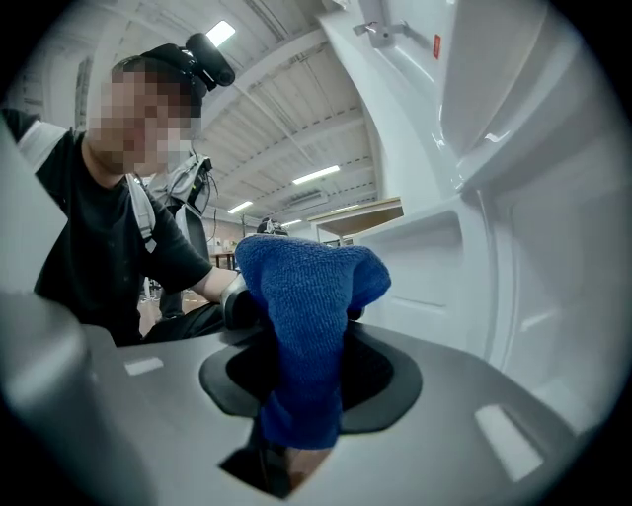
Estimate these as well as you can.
Point to the cloth, then give the depth in cm.
(301, 326), 5.9 centimeters
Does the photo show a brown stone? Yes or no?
no
depth from camera for point (371, 280)
around 7.7 centimeters
Estimate the camera's range to point (450, 304).
around 19.7 centimeters
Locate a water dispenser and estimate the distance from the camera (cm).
not found
